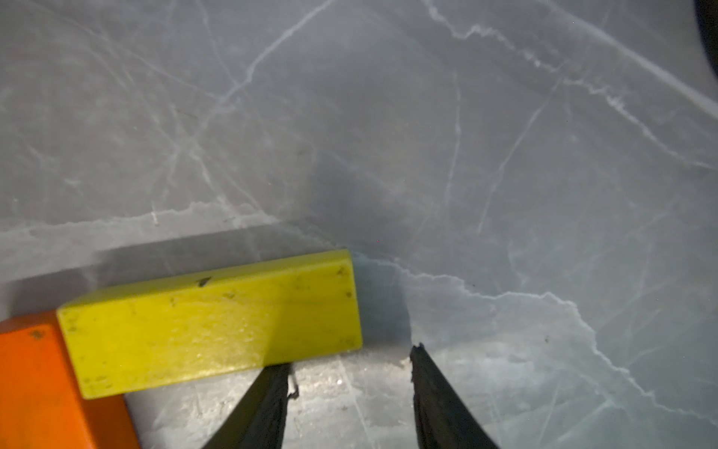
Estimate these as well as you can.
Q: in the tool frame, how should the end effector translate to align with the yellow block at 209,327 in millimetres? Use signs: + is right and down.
[-45, -25]

